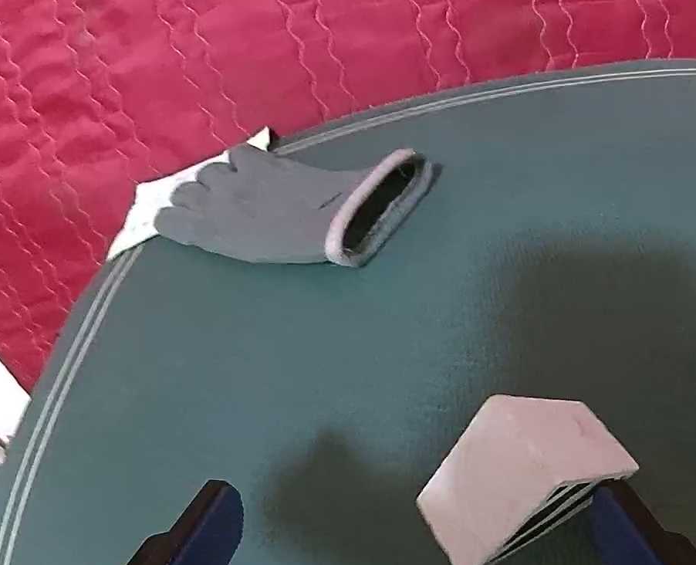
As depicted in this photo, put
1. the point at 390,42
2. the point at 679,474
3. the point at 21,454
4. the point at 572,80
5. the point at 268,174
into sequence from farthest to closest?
1. the point at 390,42
2. the point at 572,80
3. the point at 268,174
4. the point at 21,454
5. the point at 679,474

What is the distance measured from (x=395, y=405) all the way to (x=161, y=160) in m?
0.380

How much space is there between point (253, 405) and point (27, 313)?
0.556 metres

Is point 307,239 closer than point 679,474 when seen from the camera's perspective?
No

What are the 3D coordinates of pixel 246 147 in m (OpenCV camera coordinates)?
(-0.077, -0.101, 0.341)

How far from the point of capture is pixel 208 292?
0.848ft

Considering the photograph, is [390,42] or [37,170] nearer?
[390,42]

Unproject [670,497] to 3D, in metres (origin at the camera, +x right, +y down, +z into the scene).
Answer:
(0.086, 0.056, 0.096)

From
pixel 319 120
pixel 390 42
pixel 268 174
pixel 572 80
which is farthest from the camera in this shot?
pixel 319 120

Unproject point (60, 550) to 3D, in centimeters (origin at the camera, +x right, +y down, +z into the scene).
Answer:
(-13.3, 10.9, 15.7)

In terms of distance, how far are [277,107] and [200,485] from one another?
1.101 ft

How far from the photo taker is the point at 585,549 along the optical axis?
0.097 m

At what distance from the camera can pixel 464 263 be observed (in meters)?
0.200

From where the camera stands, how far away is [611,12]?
32.4 centimetres

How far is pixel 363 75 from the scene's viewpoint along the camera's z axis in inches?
15.08

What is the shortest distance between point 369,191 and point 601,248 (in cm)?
10.5

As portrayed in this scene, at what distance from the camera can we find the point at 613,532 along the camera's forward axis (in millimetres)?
78

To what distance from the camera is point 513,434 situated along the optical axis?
0.335ft

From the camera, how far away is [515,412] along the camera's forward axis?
0.107 metres

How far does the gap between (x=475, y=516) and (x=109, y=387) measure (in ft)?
0.675

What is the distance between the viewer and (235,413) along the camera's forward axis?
181mm

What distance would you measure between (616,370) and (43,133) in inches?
21.10
